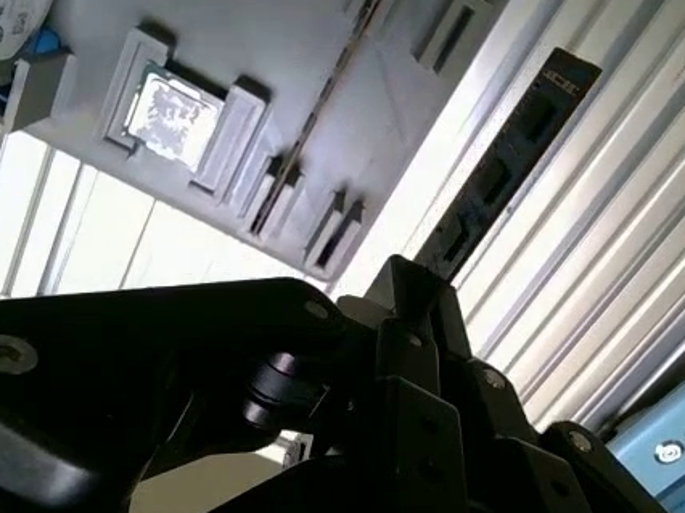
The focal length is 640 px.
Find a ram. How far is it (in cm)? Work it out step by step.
Pixel: (515, 150)
Edges: (434, 270), (578, 59)
Span in the image = sqrt((578 - 434)^2 + (270 - 59)^2) = 255 px
Actual span: about 5.6 cm
Distance = focal length * actual span / span in the image = 640 * 5.6 / 255 = 14.1 cm
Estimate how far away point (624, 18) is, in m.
0.286
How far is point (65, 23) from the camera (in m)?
0.280
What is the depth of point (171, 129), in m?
0.292
